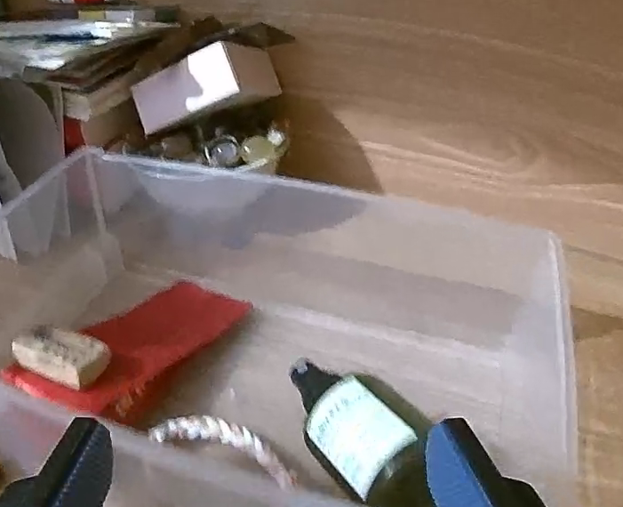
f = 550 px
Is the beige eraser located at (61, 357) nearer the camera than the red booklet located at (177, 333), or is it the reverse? beige eraser
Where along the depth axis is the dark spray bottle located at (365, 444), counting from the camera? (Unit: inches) 6.9
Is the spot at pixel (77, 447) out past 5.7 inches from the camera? no
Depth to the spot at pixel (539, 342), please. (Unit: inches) 8.5
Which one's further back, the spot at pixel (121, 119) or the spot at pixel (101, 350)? spot at pixel (121, 119)
